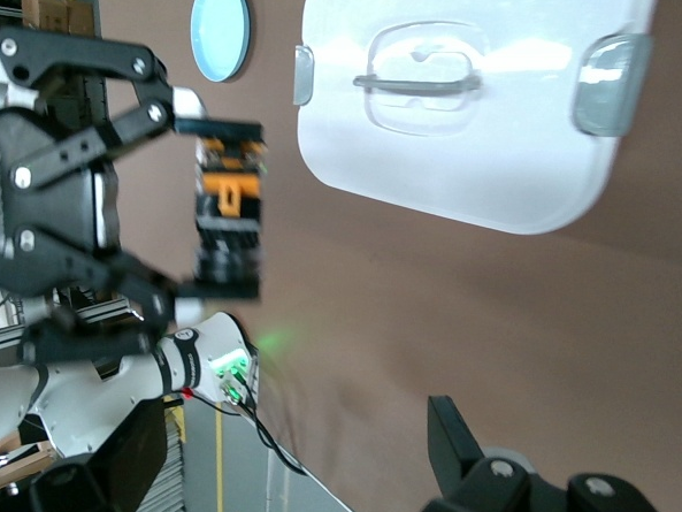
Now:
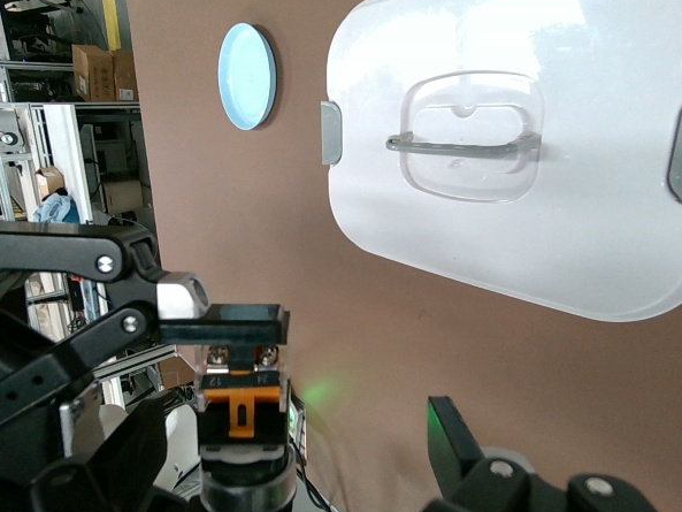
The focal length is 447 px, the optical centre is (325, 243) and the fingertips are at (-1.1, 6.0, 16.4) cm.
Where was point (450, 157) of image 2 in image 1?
[407, 96]
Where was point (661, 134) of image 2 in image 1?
[572, 75]
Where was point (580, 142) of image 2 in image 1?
[511, 83]
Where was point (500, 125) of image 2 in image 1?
[450, 69]
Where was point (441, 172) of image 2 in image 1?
[398, 110]
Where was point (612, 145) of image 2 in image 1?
[535, 85]
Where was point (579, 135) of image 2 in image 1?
[510, 77]
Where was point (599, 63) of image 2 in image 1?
[529, 17]
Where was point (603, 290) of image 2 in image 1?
[525, 207]
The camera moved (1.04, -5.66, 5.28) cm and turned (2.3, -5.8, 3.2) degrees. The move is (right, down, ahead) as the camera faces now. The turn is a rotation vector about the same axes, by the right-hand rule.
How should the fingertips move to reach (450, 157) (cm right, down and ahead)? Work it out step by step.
Same point in image 1: (407, 96)
Lens distortion: small
With the camera's turn undone = (407, 96) rotated by (-2.3, 5.8, -3.2) degrees = (445, 107)
Shift in y = 107 - 157 = -50 px
Pixels from centre = 107 - 243 = -136 px
Depth = (focal length · move down - pixels from centre · move ahead) / shift = (447 · (-5.66) - (-136) · 5.28) / (-50) = (-2530.02 - (-718.08)) / (-50) = -1811.94 / (-50) = 36.2 cm
Right of the camera = (x - centre x) · depth / focal length = (450 - 325) · 36.2 / 447 = 10.1 cm
Down from the camera = (y - centre y) · depth / focal length = (157 - 243) · 36.2 / 447 = -7.0 cm
Offset = (right, down, depth) - fingertips = (10.1, -7.0, 36.2) - (-1.1, 6.0, 16.4) = (11.2, -13.0, 19.8) cm
Between the fingers? no
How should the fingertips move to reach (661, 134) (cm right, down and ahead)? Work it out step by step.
Same point in image 1: (572, 75)
Lens distortion: small
With the camera's turn undone = (572, 75) rotated by (-2.3, 5.8, -3.2) degrees = (620, 70)
Shift in y = 70 - 134 = -64 px
Pixels from centre = 70 - 243 = -173 px
Depth = (focal length · move down - pixels from centre · move ahead) / shift = (447 · (-5.66) - (-173) · 5.28) / (-64) = (-2530.02 - (-913.44)) / (-64) = -1616.58 / (-64) = 25.3 cm
Right of the camera ≈ 19.3 cm
Down from the camera ≈ -6.3 cm
Offset = (right, down, depth) - fingertips = (19.3, -6.3, 25.3) - (-1.1, 6.0, 16.4) = (20.4, -12.3, 8.9) cm
Between the fingers? no
